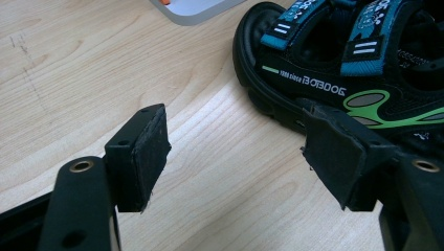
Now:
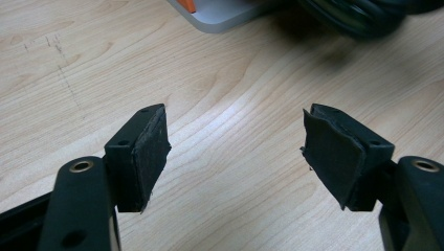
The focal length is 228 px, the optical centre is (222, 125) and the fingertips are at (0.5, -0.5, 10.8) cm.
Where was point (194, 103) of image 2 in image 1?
[168, 101]
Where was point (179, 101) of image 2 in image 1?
[153, 101]
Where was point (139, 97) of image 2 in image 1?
[110, 98]
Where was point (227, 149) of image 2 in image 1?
[202, 150]
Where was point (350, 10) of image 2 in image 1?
out of view
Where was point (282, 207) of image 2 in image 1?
[260, 210]
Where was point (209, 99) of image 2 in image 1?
[185, 97]
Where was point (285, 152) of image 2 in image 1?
[264, 150]
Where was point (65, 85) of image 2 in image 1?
[31, 88]
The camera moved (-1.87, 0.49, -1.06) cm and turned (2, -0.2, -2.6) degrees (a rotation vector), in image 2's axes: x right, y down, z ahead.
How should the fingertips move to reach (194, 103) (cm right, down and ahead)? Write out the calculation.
In image 1: (168, 101)
Lens distortion: small
Corrected for the turn = (168, 101) rotated by (-2, 0.2, 2.6) degrees = (170, 107)
Disparity in x = 170 - 194 = -24 px
Pixels from centre = 170 - 222 = -52 px
Depth = (focal length · move right - pixels from centre · move ahead) / disparity = (228 · (-1.87) - (-52) · (-1.06)) / (-24) = (-426.36 - 55.12) / (-24) = -481.48 / (-24) = 20.1 cm
Right of the camera = (x - centre x) · depth / focal length = (194 - 222) · 20.1 / 228 = -2.5 cm
Down from the camera = (y - centre y) · depth / focal length = (103 - 125) · 20.1 / 228 = -1.9 cm
Offset = (right, down, depth) - fingertips = (-2.5, -1.9, 20.1) - (0.5, -0.5, 10.8) = (-3.0, -1.4, 9.3) cm
Is that point where the fingertips would close? no
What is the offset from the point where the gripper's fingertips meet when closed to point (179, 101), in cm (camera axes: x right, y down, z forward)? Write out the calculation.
In image 1: (153, 101)
Lens distortion: small
Corrected for the turn = (153, 101) rotated by (-2, 0.2, 2.6) degrees = (155, 106)
Disparity in x = 155 - 179 = -24 px
Pixels from centre = 155 - 222 = -67 px
Depth = (focal length · move right - pixels from centre · move ahead) / disparity = (228 · (-1.87) - (-67) · (-1.06)) / (-24) = (-426.36 - 71.02) / (-24) = -497.38 / (-24) = 20.7 cm
Right of the camera = (x - centre x) · depth / focal length = (179 - 222) · 20.7 / 228 = -3.9 cm
Down from the camera = (y - centre y) · depth / focal length = (101 - 125) · 20.7 / 228 = -2.2 cm
Offset = (right, down, depth) - fingertips = (-3.9, -2.2, 20.7) - (0.5, -0.5, 10.8) = (-4.4, -1.7, 9.9) cm
Is that point where the fingertips would close? no
